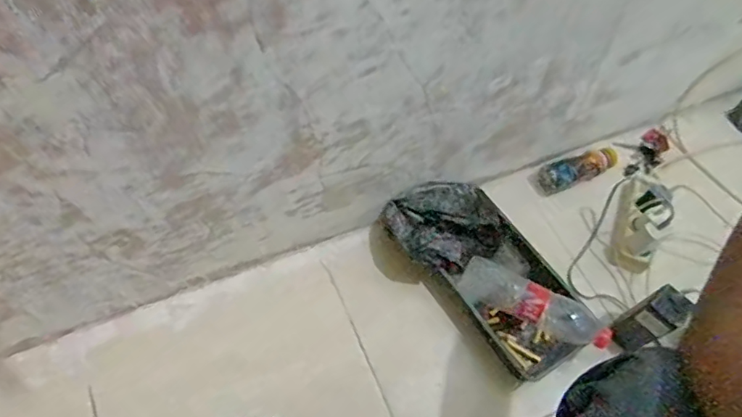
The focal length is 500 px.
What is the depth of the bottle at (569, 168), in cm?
93.1
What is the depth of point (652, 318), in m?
0.712
